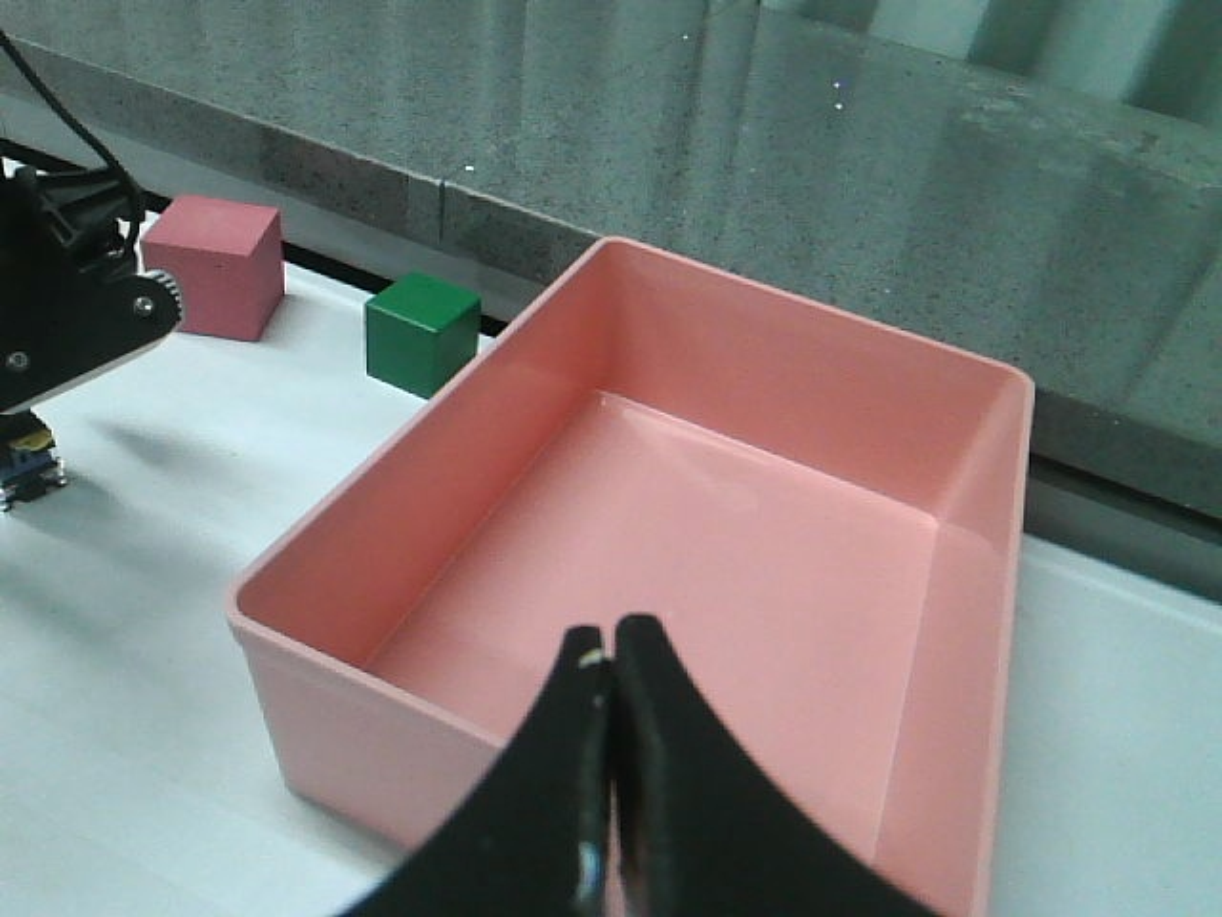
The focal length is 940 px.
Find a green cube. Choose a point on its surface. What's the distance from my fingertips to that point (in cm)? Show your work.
Where the fingertips would meet: pixel (629, 694), depth ≈ 11.7 cm
Green cube: pixel (422, 323), depth ≈ 52.7 cm
Forward = object depth - fingertip depth = 52.7 - 11.7 = 41.0 cm
Right of the fingertips ≈ -10.5 cm
Down from the fingertips ≈ -9.5 cm
Distance = √(forward² + right² + down²) = √(41.0² + (-10.5)² + (-9.5)²) = 43.4 cm
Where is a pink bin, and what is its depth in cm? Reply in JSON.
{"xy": [697, 447], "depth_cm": 55.0}
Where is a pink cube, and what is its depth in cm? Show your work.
Location: (218, 247)
Edge pixels: (203, 332), (222, 202)
Size in pixels = √((222 - 203)² + (332 - 202)²) = 131 px
True size ≈ 8.0 cm
Depth = focal length · true size / size in pixels = 940 · 8.0 / 131 = 57.4 cm
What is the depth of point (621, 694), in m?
0.093
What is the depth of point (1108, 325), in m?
0.561
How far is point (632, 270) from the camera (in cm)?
52.8
